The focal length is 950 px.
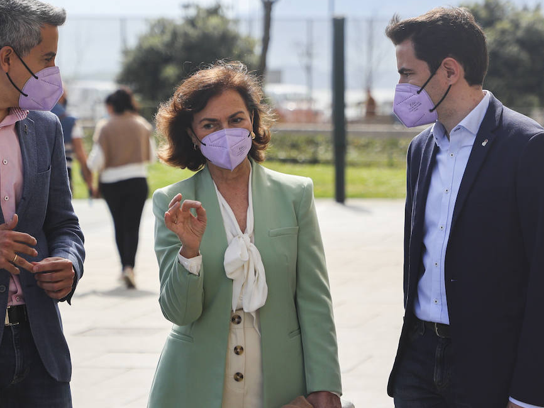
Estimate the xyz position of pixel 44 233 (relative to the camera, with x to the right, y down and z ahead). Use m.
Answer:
(-0.81, 0.11, 3.36)

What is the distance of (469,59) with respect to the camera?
316 centimetres

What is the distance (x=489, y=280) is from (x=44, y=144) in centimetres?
155

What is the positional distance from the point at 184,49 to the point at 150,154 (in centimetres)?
2272

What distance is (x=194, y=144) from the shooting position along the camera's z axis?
3.33 m

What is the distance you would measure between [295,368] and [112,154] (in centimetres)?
690

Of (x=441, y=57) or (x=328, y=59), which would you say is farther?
(x=328, y=59)

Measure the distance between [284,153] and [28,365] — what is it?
2286cm

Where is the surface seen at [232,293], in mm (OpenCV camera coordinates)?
(-128, 291, 3076)

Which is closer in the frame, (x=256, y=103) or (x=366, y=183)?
(x=256, y=103)

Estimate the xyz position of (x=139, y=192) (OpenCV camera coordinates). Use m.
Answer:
(-1.36, -0.12, 9.76)

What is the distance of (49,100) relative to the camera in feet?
10.3

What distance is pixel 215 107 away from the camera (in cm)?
321

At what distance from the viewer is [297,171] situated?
22.6 meters

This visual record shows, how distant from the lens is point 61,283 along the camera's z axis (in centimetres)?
305

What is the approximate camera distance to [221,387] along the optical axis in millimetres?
3038

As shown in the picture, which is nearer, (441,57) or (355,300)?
(441,57)

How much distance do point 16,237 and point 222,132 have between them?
76cm

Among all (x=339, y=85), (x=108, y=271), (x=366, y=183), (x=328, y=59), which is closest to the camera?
(x=108, y=271)

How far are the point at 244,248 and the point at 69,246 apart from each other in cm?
65

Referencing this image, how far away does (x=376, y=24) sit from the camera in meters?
55.4

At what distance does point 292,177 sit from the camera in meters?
3.26

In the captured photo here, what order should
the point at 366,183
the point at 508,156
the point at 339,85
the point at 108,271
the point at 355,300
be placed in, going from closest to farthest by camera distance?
the point at 508,156 → the point at 355,300 → the point at 108,271 → the point at 339,85 → the point at 366,183
